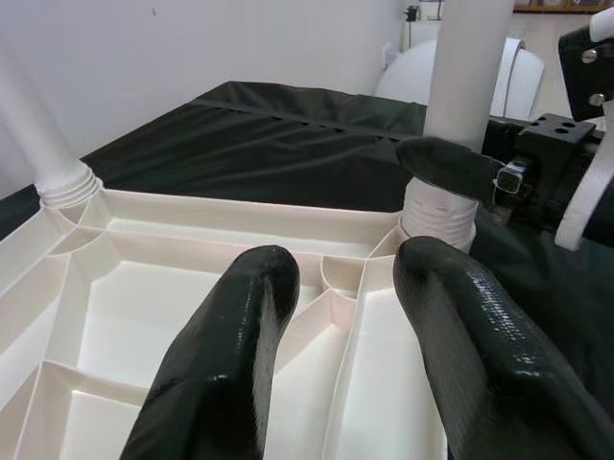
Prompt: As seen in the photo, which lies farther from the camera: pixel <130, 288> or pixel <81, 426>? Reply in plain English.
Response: It would be pixel <130, 288>.

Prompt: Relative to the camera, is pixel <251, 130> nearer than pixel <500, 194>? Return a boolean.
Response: false

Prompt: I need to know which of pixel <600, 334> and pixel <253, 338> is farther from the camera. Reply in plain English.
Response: pixel <600, 334>

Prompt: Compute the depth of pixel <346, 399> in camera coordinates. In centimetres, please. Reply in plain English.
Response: It's 20.8 centimeters away.

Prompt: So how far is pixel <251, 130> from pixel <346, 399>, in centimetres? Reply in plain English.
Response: I'd say 39.4 centimeters.

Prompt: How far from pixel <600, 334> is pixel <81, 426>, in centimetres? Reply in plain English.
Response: Roughly 31.4 centimeters.

